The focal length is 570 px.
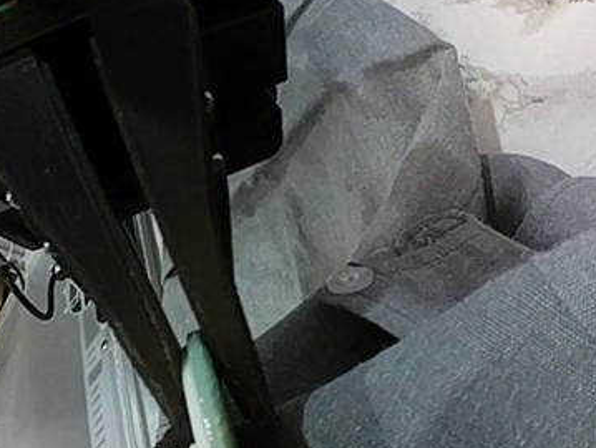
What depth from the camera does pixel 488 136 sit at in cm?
24.3

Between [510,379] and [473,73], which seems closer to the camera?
[510,379]

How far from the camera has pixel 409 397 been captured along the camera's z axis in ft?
0.30

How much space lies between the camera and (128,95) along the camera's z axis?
3.66 inches

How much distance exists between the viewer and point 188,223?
0.09 meters

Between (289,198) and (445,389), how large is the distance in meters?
0.19

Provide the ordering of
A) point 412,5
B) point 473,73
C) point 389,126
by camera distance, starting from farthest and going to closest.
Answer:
point 412,5 > point 473,73 > point 389,126

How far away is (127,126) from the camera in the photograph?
0.09 metres

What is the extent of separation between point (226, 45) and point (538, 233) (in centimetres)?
11.4

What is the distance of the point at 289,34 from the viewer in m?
0.26

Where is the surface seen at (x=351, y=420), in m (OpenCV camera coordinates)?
(0.010, 0.034, 0.094)

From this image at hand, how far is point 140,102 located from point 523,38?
21.0 cm

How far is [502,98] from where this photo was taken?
0.796 feet

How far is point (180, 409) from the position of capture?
0.285 ft

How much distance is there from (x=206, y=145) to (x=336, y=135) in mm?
160

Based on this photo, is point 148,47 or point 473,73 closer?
point 148,47

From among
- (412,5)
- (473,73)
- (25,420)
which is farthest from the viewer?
(25,420)

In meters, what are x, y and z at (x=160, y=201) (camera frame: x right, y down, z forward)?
(-0.022, -0.004, 0.091)

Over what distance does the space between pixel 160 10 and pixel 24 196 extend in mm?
42

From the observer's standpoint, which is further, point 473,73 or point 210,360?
point 473,73

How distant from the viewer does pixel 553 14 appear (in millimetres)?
232

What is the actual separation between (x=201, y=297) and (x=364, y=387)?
0.03 metres

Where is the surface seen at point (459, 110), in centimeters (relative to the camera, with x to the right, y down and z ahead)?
(6.5, -4.5, 21.8)
